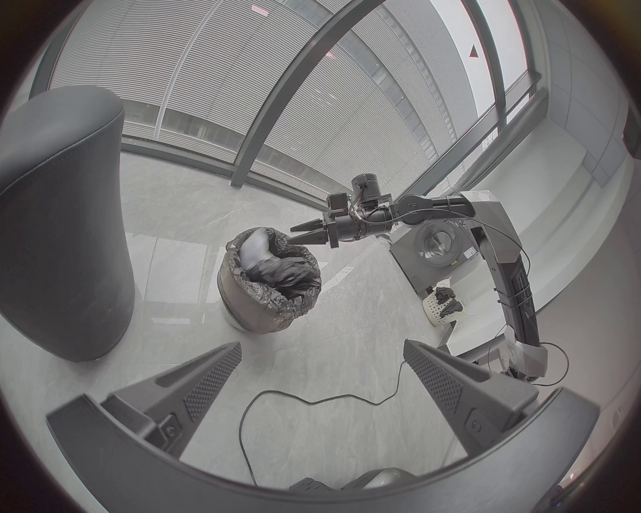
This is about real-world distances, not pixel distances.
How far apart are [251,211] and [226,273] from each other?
1.897 ft

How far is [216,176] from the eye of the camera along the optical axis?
2.627 feet

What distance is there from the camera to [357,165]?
113.5 cm

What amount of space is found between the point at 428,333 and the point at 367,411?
966 millimetres

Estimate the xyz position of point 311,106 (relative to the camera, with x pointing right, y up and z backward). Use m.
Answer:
(-0.046, 0.790, -0.724)

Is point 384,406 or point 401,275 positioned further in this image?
point 401,275

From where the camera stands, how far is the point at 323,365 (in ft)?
1.82

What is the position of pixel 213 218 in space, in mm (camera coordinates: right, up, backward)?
(-442, 163, -637)

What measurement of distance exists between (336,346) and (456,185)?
1871mm

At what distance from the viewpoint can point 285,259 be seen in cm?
42.8

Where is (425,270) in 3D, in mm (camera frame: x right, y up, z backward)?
(977, -119, -1455)

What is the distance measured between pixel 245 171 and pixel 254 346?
2.685 feet

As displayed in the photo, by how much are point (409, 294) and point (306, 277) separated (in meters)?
1.28

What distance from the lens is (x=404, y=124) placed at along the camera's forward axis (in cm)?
91.8

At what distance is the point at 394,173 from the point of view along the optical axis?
129.1 centimetres

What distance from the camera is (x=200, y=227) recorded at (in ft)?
1.89

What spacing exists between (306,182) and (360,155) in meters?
0.42

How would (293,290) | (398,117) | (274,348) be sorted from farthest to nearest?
(398,117) > (274,348) > (293,290)

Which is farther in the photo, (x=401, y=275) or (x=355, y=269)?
(x=401, y=275)

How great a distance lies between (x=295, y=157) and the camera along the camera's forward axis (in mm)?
955

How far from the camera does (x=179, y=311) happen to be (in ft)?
1.26

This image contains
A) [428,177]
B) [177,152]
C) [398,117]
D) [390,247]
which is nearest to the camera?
[177,152]
